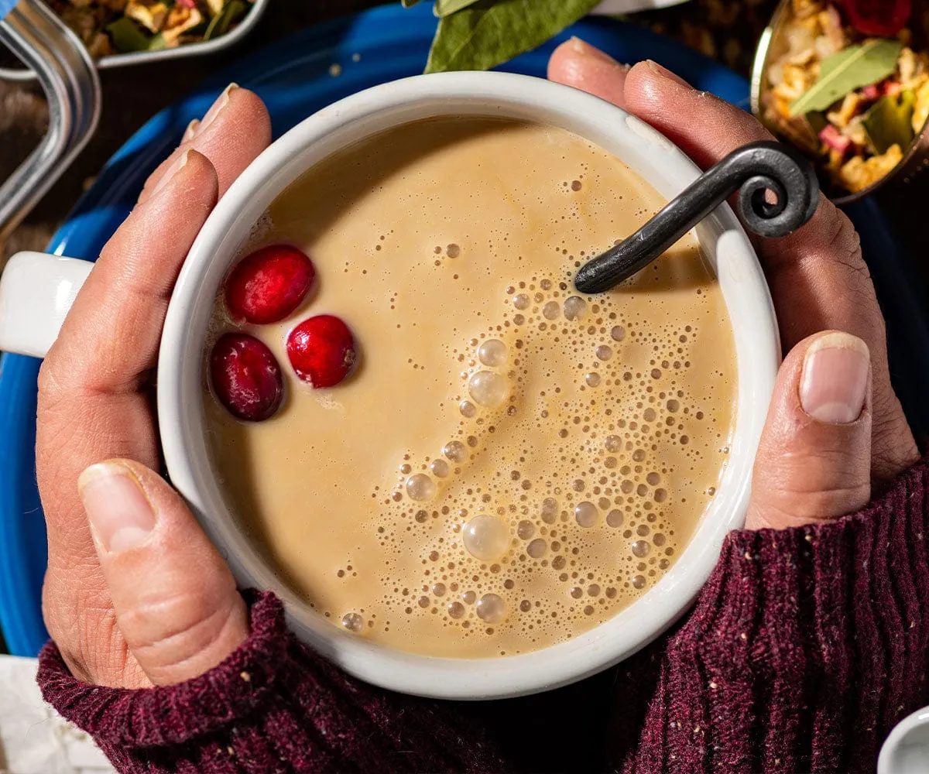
Do you know how wide the floating cranberry near (269,284) is?
1.3 centimetres
distance the creamy beige drink near (483,393) and the metal spoon near (706,198)
5.4 centimetres
How far should the jaws open to grab the creamy beige drink?
10.1 centimetres
From the image, estimate how long the dried leaf piece near (849,73) really is.
3.1 centimetres
At what distance from the camera does the creamy beige drink appear?
27.2 centimetres
